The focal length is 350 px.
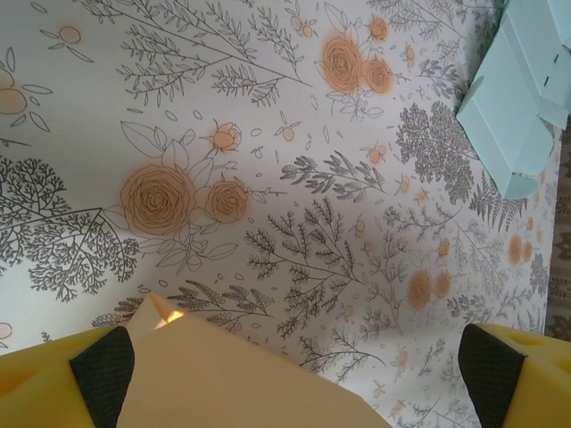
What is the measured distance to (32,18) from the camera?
0.156 metres

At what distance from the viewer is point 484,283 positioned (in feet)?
1.362

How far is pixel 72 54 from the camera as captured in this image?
16.5 centimetres

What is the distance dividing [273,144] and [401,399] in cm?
27.1

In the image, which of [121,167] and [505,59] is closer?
[121,167]

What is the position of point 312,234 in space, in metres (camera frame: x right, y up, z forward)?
(0.018, -0.015, 0.257)

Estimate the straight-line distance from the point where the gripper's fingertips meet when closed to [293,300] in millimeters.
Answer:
158

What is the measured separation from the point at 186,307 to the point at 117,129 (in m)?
0.105

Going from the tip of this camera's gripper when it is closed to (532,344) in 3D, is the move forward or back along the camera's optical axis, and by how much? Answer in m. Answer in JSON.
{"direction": "back", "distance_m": 0.018}

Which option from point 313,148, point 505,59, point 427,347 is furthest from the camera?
point 505,59

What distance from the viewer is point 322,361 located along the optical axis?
0.268 metres

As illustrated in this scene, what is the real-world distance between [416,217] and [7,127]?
306 mm

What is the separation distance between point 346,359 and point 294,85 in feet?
0.713

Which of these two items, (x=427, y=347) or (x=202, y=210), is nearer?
(x=202, y=210)

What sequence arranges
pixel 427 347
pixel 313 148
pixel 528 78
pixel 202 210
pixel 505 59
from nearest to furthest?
pixel 202 210 → pixel 313 148 → pixel 427 347 → pixel 505 59 → pixel 528 78

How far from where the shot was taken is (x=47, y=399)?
0.209ft

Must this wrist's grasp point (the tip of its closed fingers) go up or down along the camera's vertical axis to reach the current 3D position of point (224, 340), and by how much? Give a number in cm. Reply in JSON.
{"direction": "down", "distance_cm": 4.4}

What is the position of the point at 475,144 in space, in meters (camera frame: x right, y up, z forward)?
(0.208, 0.079, 0.385)

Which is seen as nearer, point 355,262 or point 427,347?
point 355,262

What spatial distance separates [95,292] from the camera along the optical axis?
0.576 feet

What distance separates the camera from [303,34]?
244mm

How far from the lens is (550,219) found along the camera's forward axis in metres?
0.532

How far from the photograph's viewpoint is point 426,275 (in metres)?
0.344

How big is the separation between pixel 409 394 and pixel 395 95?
283mm

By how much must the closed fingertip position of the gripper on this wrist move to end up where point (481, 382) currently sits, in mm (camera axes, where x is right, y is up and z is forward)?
(45, -6, -10)

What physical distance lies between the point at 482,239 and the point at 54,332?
0.419 meters

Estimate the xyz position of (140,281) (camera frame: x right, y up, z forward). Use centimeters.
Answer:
(-8.0, -3.6, 18.8)
